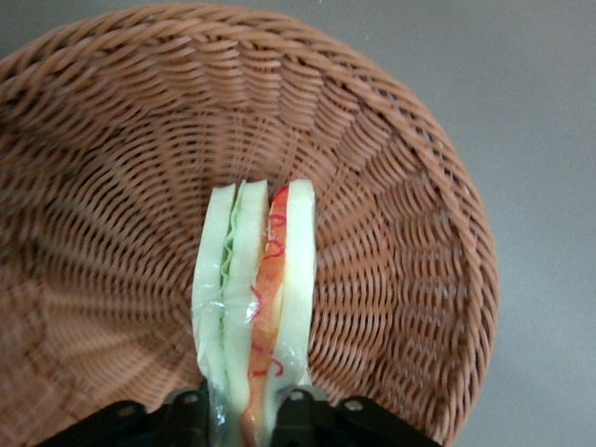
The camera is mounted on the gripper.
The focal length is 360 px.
Find the basket. Give the pixel, then the depth in cm. (Use can't see it if it's out of view.) (410, 234), 20.4 cm
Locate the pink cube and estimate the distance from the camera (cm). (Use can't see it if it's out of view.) can't see it
At which pixel can you see a sandwich, and how far away, in cm? (Use can't see it if it's out of view.) (253, 298), 13.4 cm
Report the depth value at pixel (103, 325). About 21.8 cm.
How far away from the viewer does pixel (200, 90) sit? About 18.8 cm.
